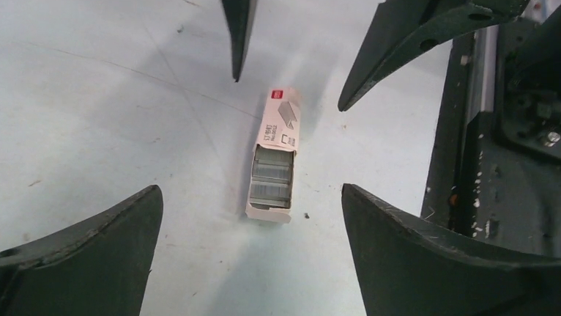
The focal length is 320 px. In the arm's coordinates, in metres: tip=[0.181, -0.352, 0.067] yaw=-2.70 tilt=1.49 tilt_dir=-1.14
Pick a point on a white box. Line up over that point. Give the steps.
White box: pixel (270, 193)
Spot straight below the gripper: (245, 237)
Gap right in the image: about 0.015 m
Gap up in the image: about 0.028 m
Image right, in the arm's axes = (cos(yaw), sin(yaw)) = (cos(-2.70), sin(-2.70)) = (-0.904, -0.427)
Image up, in the arm's axes = (-sin(yaw), cos(yaw)) = (0.427, -0.904)
Move = gap right * image right + gap up * image up = 0.015 * (-0.904, -0.427) + 0.028 * (0.427, -0.904) = (-0.002, -0.032) m
New position = tip + move = (0.181, -0.352) + (-0.002, -0.032) = (0.179, -0.384) m
Length of the move = sqrt((-0.002)^2 + (-0.032)^2) = 0.032 m
Lined up before moving (within 0.02 m)? 0.032 >= 0.02, so no
